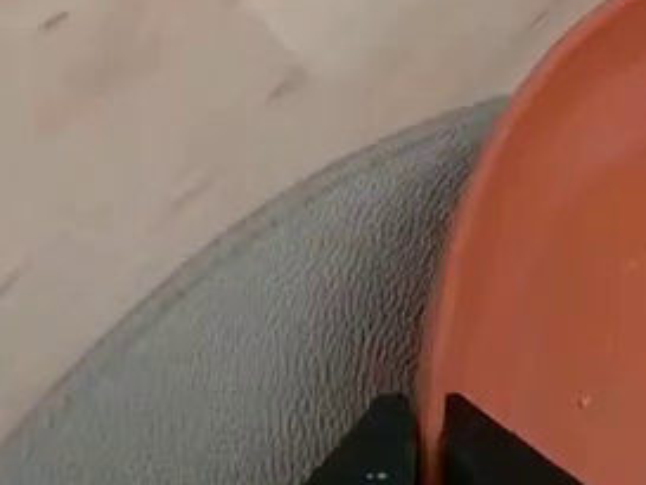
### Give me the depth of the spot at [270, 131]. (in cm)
roughly 13.9 centimetres

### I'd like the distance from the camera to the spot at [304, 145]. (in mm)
roughly 140 millimetres

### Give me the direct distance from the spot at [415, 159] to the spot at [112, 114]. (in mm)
roughly 54 millimetres

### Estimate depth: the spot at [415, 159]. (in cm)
roughly 14.3 centimetres

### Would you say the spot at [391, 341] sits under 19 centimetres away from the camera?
yes

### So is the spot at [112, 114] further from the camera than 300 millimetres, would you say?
no

